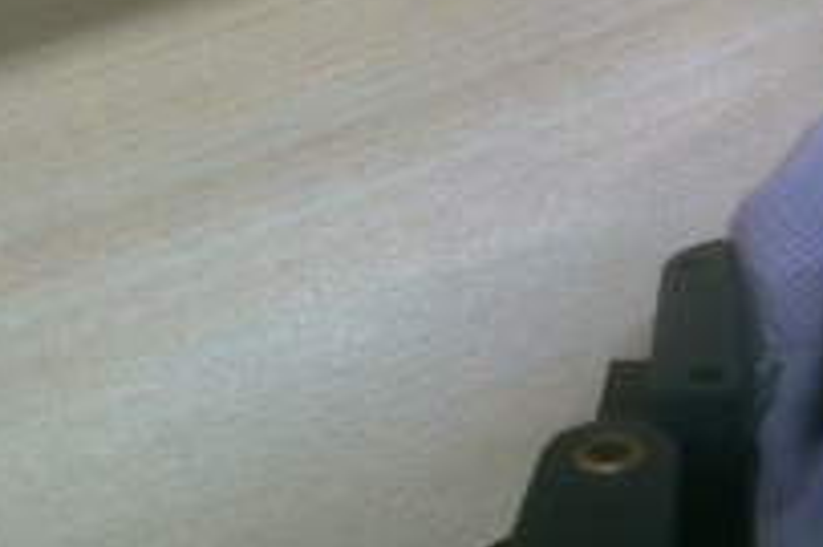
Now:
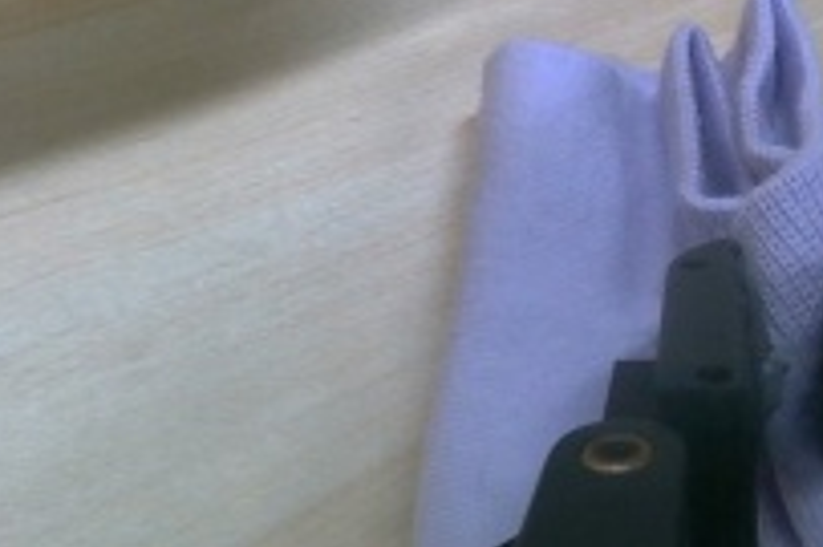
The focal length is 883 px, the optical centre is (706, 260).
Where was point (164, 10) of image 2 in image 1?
out of view
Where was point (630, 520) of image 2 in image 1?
on the gripper
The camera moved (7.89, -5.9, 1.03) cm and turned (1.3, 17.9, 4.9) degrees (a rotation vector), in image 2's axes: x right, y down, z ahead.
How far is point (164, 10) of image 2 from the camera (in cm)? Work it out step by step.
In image 1: out of view, so can't triangulate
Estimated depth: about 13.8 cm
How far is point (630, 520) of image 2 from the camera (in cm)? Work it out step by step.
In image 1: it moves with the camera, so can't triangulate
Estimated depth: about 6.2 cm
